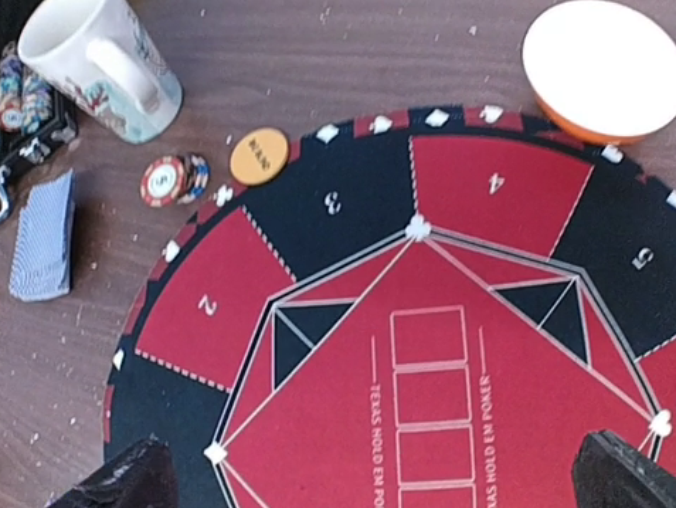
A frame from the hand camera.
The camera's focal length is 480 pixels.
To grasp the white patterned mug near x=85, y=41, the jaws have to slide left.
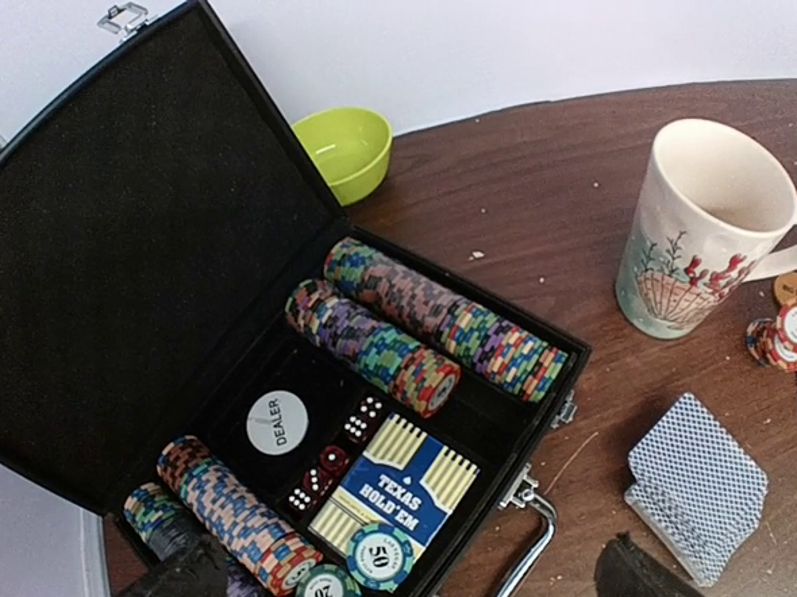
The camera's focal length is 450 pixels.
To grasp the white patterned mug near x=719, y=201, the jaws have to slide right.
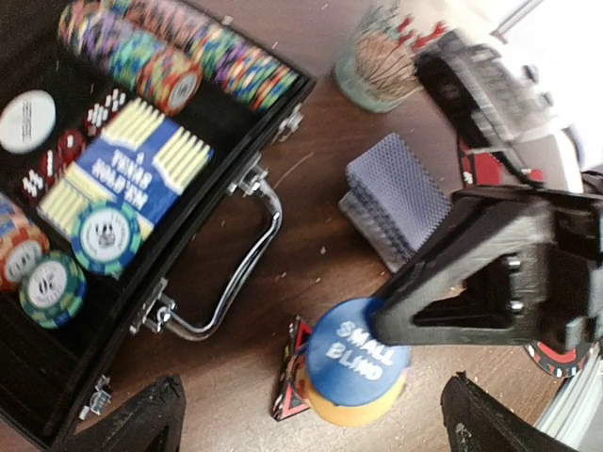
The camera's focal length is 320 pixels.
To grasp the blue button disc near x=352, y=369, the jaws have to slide right.
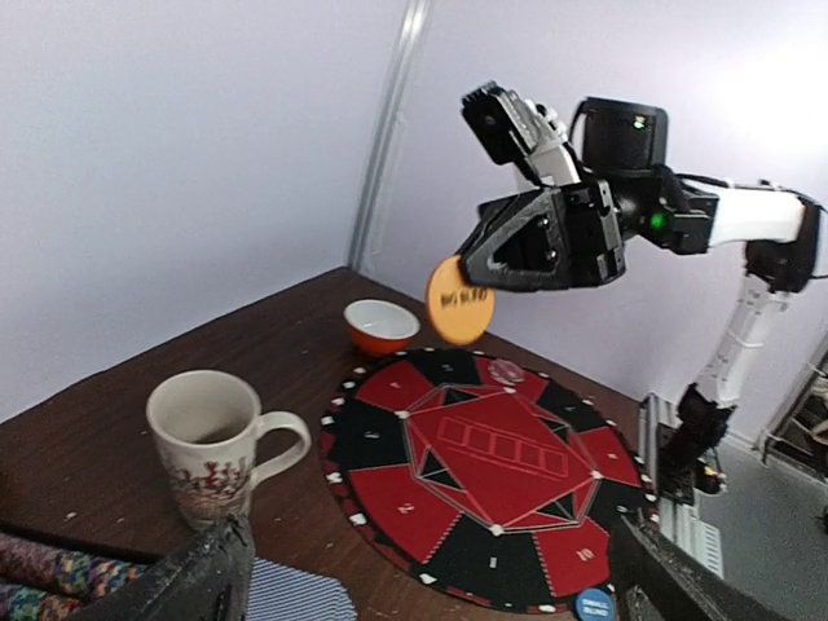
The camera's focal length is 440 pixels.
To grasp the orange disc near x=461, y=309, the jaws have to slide right.
